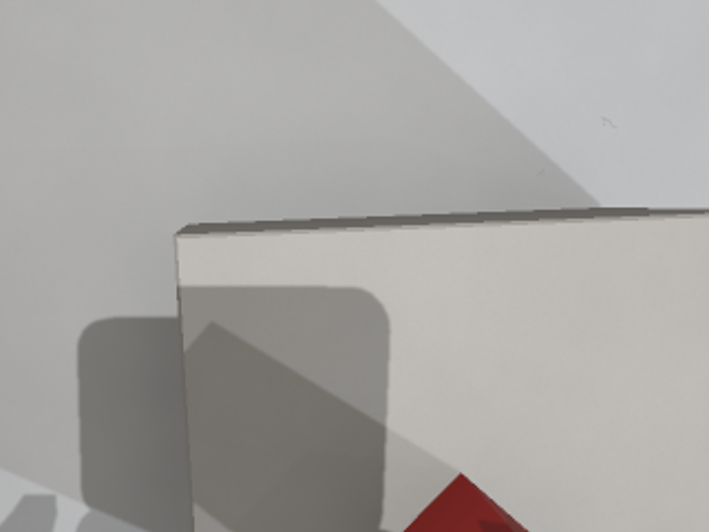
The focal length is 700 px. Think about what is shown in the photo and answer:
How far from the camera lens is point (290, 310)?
0.15 metres

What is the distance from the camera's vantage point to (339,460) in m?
0.16

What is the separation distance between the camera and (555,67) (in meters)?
0.24

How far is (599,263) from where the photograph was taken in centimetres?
16.3

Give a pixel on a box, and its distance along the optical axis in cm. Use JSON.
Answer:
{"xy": [442, 382], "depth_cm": 15.9}

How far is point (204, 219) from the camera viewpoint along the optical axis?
21.9 cm
